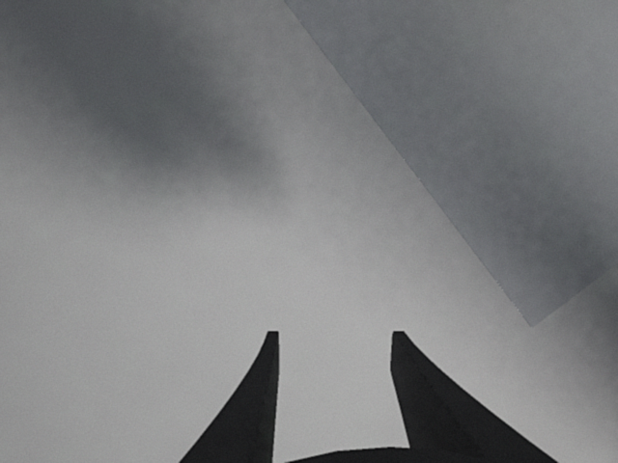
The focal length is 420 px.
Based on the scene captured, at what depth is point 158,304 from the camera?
0.740 feet

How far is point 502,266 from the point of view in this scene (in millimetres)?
226

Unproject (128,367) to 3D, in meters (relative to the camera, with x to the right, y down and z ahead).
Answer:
(-0.097, 0.074, 0.226)

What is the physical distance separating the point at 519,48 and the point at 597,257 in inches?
4.70

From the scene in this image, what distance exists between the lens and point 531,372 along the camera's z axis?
0.227 metres

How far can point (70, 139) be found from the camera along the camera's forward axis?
0.735 ft

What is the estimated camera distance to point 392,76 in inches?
8.81

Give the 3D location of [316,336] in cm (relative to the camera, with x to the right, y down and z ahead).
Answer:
(0.4, 5.7, 22.6)

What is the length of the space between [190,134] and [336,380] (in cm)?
15.4

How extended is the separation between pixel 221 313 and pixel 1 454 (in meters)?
0.141

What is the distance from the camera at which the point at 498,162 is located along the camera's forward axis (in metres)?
0.225

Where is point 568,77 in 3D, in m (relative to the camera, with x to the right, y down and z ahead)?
(0.139, -0.082, 0.224)

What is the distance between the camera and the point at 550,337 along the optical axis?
227mm

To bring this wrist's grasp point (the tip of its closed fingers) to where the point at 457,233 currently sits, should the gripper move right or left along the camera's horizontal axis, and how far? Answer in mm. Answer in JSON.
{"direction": "right", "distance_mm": 71}

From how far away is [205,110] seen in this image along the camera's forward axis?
22.4 centimetres

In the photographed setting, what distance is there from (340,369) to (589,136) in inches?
7.22

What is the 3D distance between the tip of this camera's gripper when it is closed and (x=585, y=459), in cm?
18.9

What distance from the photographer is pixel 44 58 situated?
0.223 meters

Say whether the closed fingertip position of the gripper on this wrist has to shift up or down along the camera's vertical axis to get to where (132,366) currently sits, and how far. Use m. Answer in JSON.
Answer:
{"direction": "down", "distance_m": 0.034}

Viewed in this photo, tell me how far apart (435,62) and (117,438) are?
265 millimetres

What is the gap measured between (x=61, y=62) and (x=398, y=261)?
209 millimetres

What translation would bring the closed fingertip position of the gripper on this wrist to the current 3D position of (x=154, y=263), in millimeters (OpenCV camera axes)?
(-91, -21, 89)
